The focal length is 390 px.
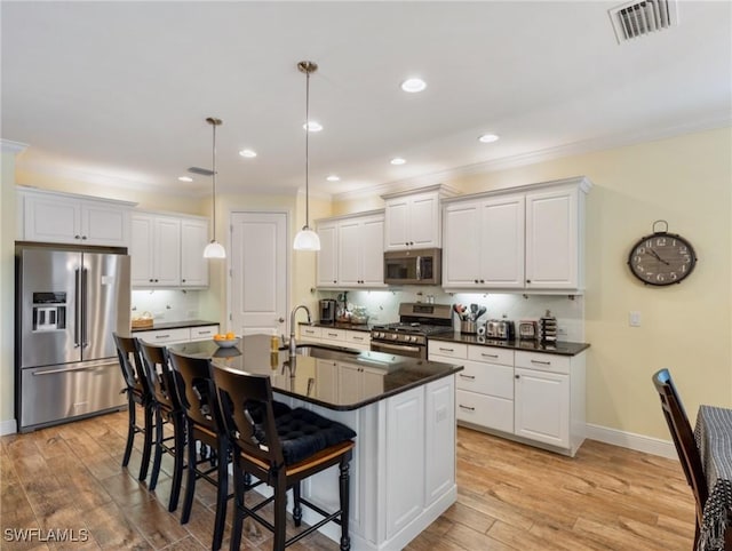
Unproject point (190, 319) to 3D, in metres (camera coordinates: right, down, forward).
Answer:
(-2.59, 0.65, 5.74)

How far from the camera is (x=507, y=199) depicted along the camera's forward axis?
3842 millimetres

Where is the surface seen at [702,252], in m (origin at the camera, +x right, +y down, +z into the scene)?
(2.73, -0.19, 3.15)

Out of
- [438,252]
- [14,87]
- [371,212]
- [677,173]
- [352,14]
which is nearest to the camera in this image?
[352,14]

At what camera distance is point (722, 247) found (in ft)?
10.1

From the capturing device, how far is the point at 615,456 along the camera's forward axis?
3.29 meters

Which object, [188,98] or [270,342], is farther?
[270,342]

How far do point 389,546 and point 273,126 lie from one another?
3.13 metres

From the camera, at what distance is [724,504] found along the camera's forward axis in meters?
1.17

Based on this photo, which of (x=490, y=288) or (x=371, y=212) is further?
(x=371, y=212)

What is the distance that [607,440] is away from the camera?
356 centimetres

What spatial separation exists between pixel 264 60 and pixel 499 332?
10.5ft

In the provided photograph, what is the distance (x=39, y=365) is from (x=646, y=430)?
5.68m

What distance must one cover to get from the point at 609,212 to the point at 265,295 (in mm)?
4178

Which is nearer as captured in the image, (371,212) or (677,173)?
(677,173)

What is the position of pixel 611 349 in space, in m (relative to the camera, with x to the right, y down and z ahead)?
(2.25, 0.68, 3.56)

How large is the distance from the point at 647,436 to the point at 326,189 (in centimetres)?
461

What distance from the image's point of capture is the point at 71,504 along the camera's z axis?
99.7 inches

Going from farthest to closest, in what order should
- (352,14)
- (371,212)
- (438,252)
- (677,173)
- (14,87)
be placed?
(371,212), (438,252), (677,173), (14,87), (352,14)

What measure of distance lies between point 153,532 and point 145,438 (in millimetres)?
771

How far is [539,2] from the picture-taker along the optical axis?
184 centimetres

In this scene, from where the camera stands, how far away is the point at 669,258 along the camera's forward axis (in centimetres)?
326

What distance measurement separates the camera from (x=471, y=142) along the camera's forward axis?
3707 mm
